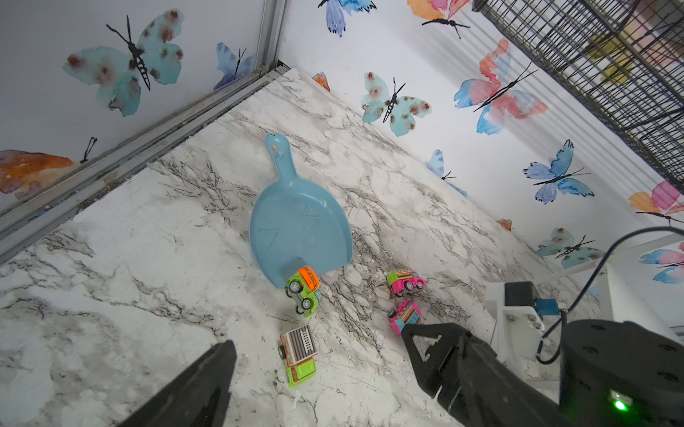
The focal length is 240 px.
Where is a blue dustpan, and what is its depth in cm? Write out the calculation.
Pixel: (300, 233)
Opposite edges: (250, 219), (328, 192)
Size in pixels = √((328 - 250)² + (219 - 192)²) = 83 px
Actual size ≈ 12.0 cm
Depth = focal length · actual size / size in pixels = 240 · 12.0 / 83 = 34.7 cm
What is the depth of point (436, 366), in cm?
20.5
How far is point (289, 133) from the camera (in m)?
0.423
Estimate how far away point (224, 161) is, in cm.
33.9
